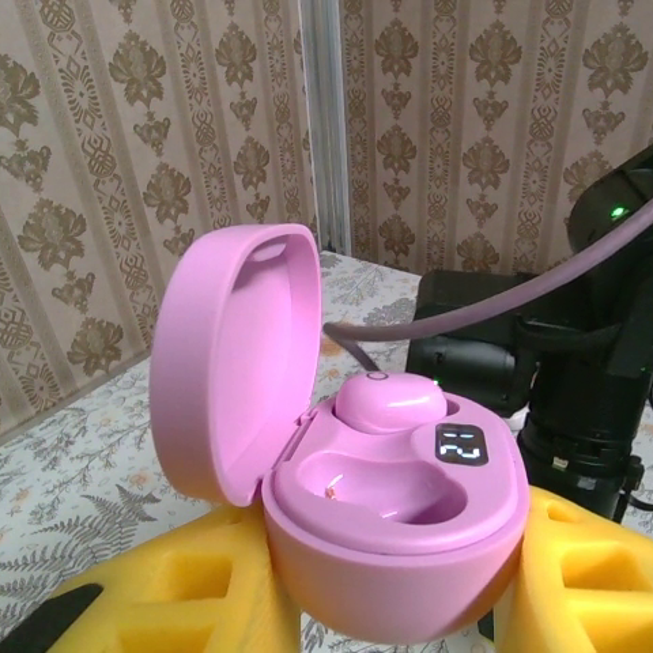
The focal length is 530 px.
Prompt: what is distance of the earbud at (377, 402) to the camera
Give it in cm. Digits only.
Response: 9.4

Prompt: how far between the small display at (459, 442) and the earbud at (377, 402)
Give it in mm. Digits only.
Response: 16

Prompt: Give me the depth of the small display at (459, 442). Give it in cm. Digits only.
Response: 8.8

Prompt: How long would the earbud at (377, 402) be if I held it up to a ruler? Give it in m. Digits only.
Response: 0.021

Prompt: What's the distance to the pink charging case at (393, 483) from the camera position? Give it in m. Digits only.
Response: 0.082

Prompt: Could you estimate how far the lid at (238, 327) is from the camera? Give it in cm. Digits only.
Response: 8.8

